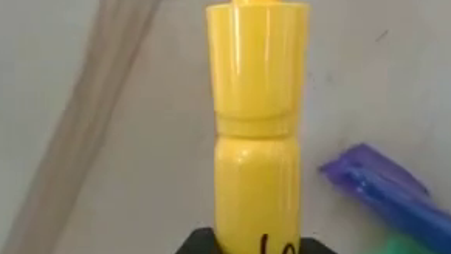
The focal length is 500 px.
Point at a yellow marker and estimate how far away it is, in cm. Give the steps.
Position in the image: (256, 25)
Edge pixels: (216, 209), (298, 209)
Apparent size = 298 - 216 = 82 px
Real size ≈ 1.5 cm
Depth = focal length × real size / apparent size = 500 × 1.5 / 82 = 9.1 cm
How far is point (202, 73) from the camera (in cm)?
12.5
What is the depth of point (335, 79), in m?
0.130
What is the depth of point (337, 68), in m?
0.130
